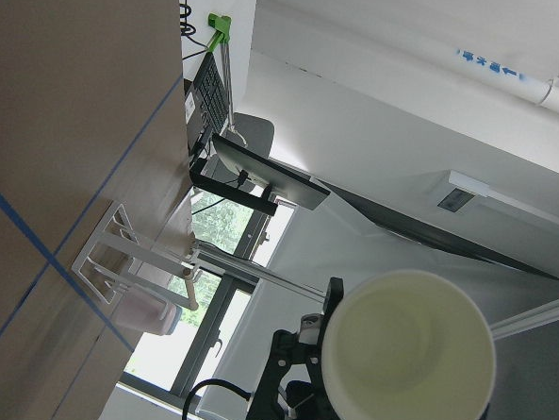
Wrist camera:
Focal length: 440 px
what is distance of pixel (148, 211) to the camera
A rough figure will do. -> 924 mm
Distance of pixel (141, 7) from the lens? A rough figure will do. -> 568 mm
Which is farther out, pixel (136, 112) or pixel (517, 229)? -> Pixel (517, 229)
Is pixel (331, 152) out past 4700 mm from the camera? True or false? -> False
